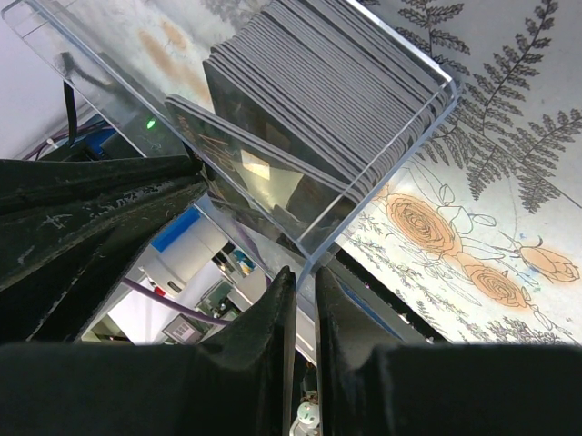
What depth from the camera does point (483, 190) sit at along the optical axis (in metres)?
0.127

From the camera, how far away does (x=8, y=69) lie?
57.0 centimetres

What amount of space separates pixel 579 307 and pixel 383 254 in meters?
0.115

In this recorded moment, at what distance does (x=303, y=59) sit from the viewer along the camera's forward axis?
10.2 centimetres

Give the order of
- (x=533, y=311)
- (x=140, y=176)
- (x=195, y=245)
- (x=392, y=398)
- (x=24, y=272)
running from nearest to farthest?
(x=392, y=398)
(x=24, y=272)
(x=140, y=176)
(x=533, y=311)
(x=195, y=245)

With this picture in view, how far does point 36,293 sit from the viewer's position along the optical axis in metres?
0.112

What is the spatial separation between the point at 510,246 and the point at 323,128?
0.089 metres

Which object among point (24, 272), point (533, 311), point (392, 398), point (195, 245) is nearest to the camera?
point (392, 398)

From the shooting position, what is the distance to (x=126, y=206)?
0.369 feet

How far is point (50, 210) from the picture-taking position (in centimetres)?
10.0

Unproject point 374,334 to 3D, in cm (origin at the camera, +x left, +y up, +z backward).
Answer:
(-1.7, -2.4, -8.0)

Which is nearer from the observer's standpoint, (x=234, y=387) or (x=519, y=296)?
(x=234, y=387)

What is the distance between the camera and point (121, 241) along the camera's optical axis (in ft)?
0.426

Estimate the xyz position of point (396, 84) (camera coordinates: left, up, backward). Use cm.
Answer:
(-2.7, 3.4, -10.0)

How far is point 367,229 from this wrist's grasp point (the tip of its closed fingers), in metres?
0.088

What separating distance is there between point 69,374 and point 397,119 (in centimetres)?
8.7

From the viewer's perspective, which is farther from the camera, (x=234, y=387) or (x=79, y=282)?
(x=79, y=282)

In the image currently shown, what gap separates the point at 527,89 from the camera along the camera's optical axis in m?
0.090

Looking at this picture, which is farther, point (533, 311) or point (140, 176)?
point (533, 311)

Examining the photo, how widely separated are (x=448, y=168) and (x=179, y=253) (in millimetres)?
722

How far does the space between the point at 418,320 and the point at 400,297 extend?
0.029 metres

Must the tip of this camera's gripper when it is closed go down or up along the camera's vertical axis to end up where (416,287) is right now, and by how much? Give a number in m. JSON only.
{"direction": "down", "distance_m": 0.023}

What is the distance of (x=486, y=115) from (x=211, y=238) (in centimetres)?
73.7

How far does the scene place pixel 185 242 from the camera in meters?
0.801

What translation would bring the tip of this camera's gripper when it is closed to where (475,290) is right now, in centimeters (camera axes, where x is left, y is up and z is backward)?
(-8.2, -1.4, -3.4)

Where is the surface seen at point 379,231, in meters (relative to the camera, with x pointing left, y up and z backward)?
(-0.050, -0.007, -0.217)

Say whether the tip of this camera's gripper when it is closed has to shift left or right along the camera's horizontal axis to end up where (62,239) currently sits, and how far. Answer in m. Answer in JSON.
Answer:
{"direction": "left", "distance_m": 0.061}
